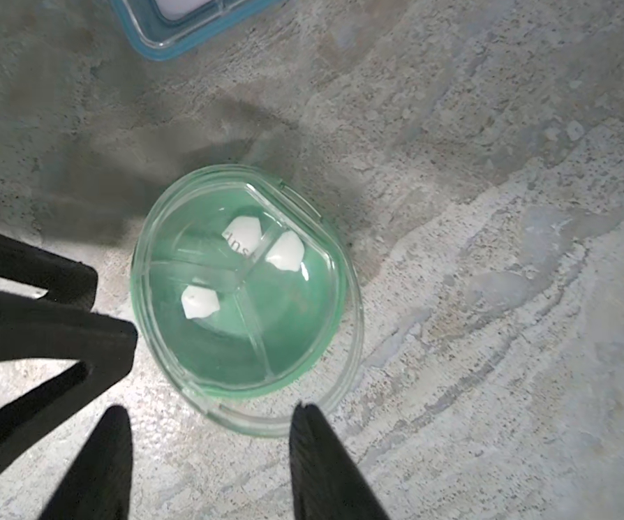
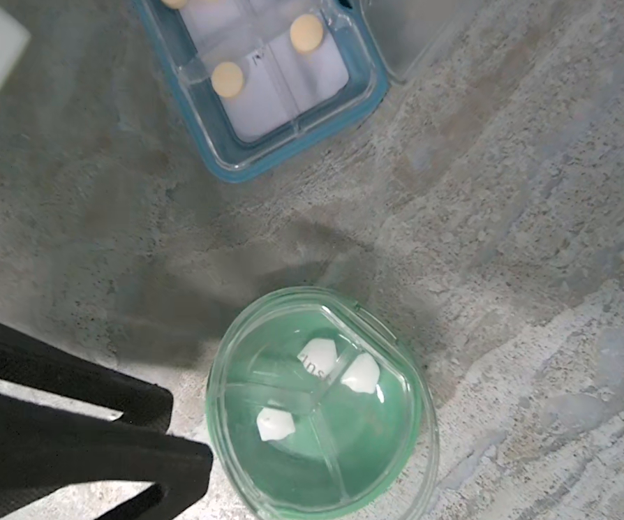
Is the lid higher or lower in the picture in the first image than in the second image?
higher

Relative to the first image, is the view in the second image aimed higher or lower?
higher

